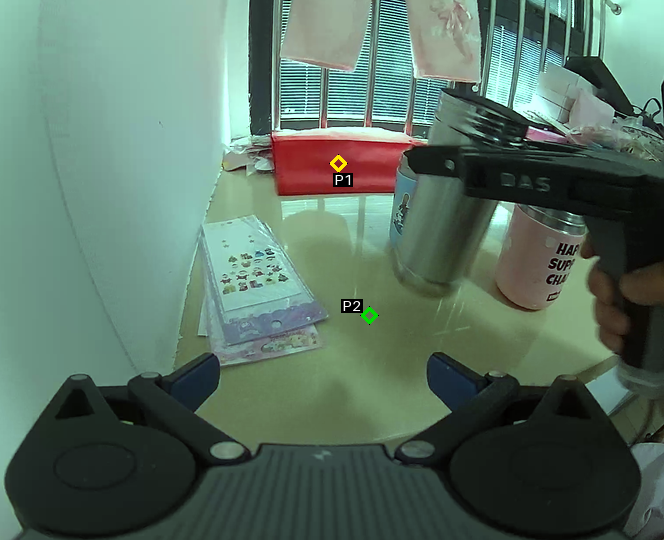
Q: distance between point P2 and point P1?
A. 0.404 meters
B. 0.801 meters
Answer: A. 0.404 meters
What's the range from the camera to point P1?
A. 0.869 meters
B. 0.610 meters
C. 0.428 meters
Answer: B. 0.610 meters
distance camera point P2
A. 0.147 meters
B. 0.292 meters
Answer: B. 0.292 meters
